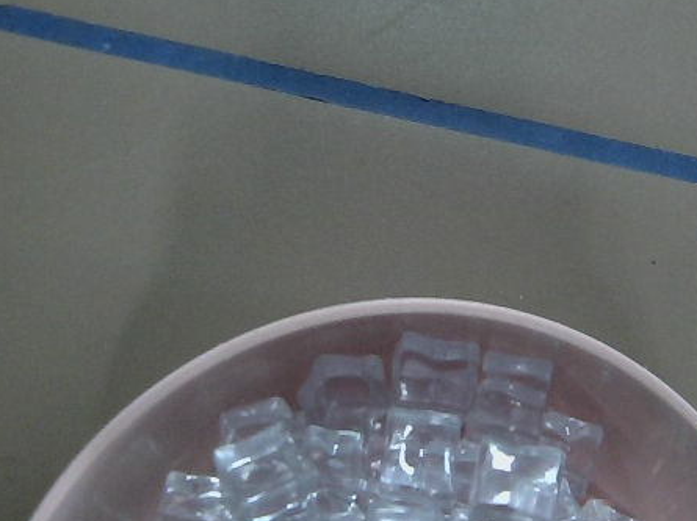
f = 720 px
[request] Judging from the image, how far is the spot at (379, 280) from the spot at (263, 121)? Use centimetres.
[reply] 7.4
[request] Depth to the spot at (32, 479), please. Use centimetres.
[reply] 27.0
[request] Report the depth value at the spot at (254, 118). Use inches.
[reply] 10.7
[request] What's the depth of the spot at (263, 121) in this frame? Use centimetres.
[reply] 27.2
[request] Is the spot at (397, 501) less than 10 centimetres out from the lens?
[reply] no
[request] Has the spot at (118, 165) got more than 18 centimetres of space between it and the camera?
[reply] yes
